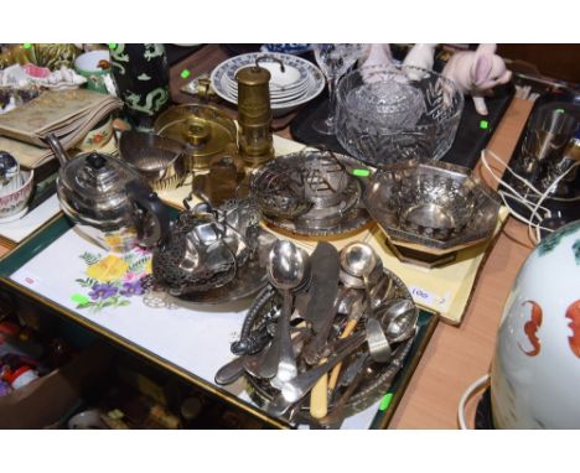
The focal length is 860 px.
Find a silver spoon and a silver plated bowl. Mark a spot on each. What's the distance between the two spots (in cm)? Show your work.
Silver spoon: at (285, 281), depth: about 121.8 cm
Silver plated bowl: at (431, 204), depth: about 137.0 cm
Gap across the image: about 25.8 cm
Depth gap = 137.0 - 121.8 = 15.2 cm
Total distance = sqrt(gap across the image^2 + depth gap^2) = sqrt(25.8^2 + 15.2^2) = 29.9 cm
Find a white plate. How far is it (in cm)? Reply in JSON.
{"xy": [288, 60], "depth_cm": 174.3}
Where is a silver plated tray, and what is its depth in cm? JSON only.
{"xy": [320, 197], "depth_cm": 139.8}
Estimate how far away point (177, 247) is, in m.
1.306
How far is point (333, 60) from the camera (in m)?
1.614
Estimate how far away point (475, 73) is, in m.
1.599
